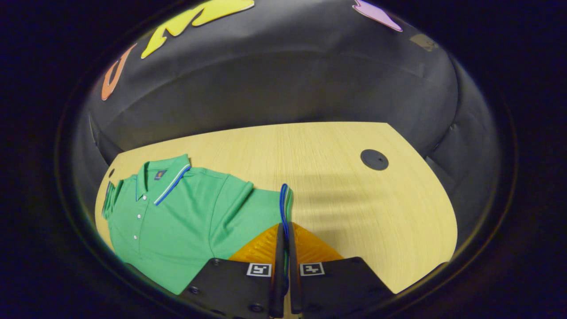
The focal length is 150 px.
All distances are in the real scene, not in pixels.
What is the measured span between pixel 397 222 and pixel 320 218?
0.348 feet

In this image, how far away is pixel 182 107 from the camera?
263 mm

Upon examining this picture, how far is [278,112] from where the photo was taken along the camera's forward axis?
0.308 m

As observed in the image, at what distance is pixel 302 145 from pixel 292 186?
99 mm

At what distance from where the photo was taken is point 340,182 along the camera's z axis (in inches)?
7.21

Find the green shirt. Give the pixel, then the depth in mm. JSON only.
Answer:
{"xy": [177, 221], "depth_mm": 138}

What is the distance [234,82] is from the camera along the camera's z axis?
23.7 centimetres

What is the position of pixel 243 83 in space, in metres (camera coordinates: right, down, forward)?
(-0.082, -0.186, 0.241)

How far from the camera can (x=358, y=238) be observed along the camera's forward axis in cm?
12.0

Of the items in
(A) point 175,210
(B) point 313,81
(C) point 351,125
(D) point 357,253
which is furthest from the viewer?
(C) point 351,125

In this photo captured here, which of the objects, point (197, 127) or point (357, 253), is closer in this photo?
point (357, 253)

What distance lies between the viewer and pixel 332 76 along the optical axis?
0.767ft

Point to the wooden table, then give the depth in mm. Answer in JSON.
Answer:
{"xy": [355, 199], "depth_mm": 161}

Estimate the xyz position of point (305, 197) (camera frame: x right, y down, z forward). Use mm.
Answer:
(27, 48, 170)

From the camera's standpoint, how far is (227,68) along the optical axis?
0.208 m

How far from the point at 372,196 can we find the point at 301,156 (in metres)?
0.131

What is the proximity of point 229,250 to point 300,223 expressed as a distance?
0.088 m

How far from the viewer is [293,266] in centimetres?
6.5

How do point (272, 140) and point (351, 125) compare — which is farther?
point (351, 125)
